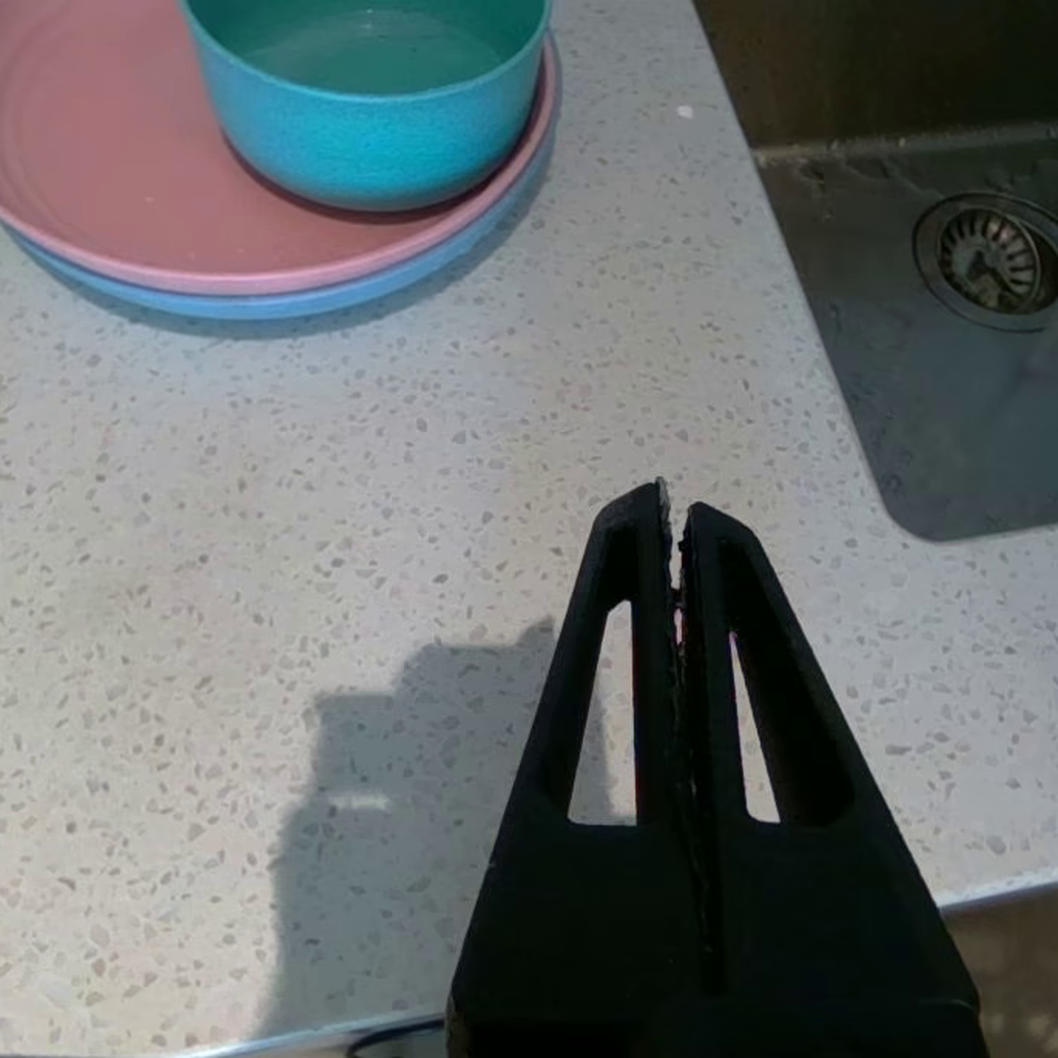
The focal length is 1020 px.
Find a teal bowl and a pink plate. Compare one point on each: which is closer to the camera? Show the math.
Teal bowl: at (361, 117), depth ~ 29.1 cm
Pink plate: at (67, 117), depth ~ 34.0 cm
Depths: 29.1 < 34.0
Answer: teal bowl
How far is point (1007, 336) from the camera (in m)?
0.619
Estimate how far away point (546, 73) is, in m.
0.353
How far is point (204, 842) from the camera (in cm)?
26.1
